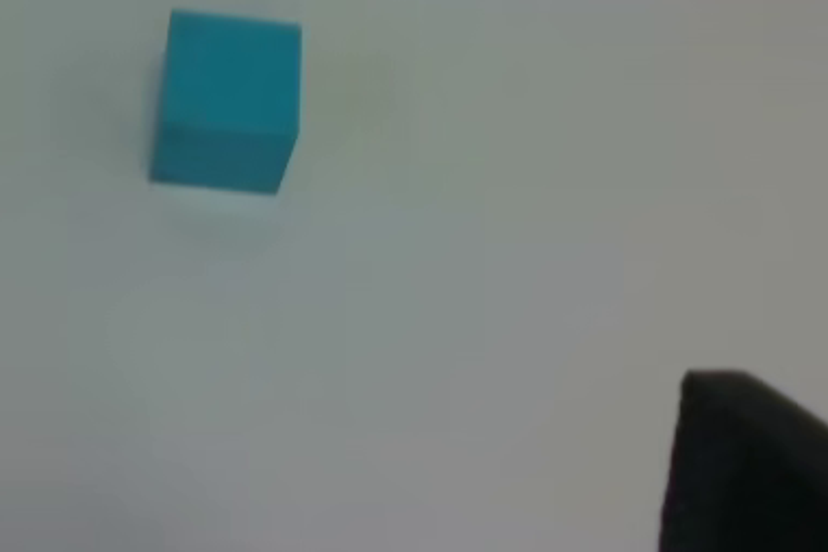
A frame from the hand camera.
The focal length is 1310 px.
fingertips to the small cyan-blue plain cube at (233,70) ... 0.23m
